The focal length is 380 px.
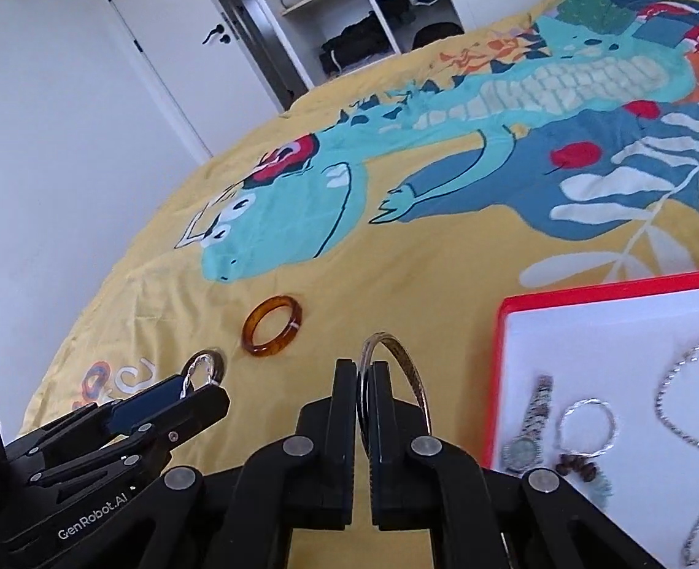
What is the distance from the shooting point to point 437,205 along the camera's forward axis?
1.342 ft

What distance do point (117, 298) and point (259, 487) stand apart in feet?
2.729

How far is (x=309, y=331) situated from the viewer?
0.379 metres

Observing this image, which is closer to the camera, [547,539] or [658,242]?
[547,539]

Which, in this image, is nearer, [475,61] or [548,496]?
[548,496]

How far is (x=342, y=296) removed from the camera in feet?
1.279

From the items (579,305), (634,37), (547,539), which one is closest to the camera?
(547,539)

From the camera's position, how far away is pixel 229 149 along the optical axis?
3.890ft

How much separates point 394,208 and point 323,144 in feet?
1.183

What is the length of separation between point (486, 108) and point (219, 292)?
48.9 cm

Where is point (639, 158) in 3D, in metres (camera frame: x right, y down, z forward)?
(0.295, -0.127, 0.287)

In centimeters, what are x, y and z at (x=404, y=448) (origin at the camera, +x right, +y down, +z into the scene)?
(1.2, 3.7, 7.8)

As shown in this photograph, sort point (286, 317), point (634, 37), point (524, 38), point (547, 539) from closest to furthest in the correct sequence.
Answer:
point (547, 539)
point (286, 317)
point (634, 37)
point (524, 38)

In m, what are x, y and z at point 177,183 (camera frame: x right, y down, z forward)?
(-1.114, -0.643, 2.205)

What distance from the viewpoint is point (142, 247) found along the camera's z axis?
912mm

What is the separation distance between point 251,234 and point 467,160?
35.1cm

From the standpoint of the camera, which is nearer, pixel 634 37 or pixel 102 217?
pixel 634 37

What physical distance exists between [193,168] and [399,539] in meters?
2.587

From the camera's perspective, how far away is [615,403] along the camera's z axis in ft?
0.616

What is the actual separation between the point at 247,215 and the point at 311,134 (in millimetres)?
270

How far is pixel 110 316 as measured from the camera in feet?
2.239

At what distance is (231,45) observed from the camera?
1522 mm

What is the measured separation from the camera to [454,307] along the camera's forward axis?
30.6 centimetres
